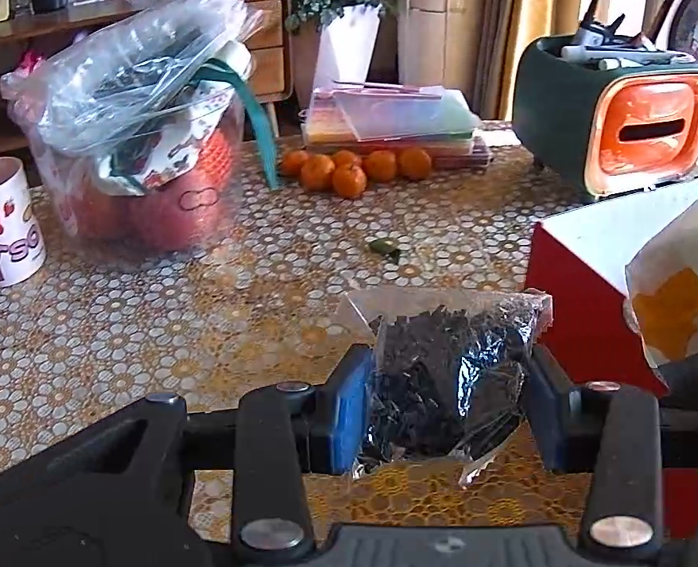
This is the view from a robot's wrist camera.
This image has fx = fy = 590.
From where this photo was taken, how far away is the spot at pixel [238, 78]?
Answer:
The range from the camera to the spot at pixel [238, 78] is 46.0 centimetres.
Tell me how far into the scene the spot at pixel [455, 325] sits, measured from the camera.
Answer:
Measured from the camera, the spot at pixel [455, 325] is 14.6 centimetres away.
Would the spot at pixel [672, 213] be farther from the viewpoint than the spot at pixel [533, 220]? Yes or no?
Answer:
No
How far back from the lens is the spot at pixel [548, 533]?
Answer:
The camera is separated from the spot at pixel [548, 533] by 6.1 centimetres.
whats closer to the camera the spot at pixel [432, 183] or the spot at pixel [657, 227]
Answer:
Of the spot at pixel [432, 183] and the spot at pixel [657, 227], the one in front from the camera's view is the spot at pixel [657, 227].
Distance of the spot at pixel [238, 78] relative to the spot at pixel [432, 183]?
Answer:
A straight line from the spot at pixel [432, 183] to the spot at pixel [238, 78] would be 24.9 centimetres long.
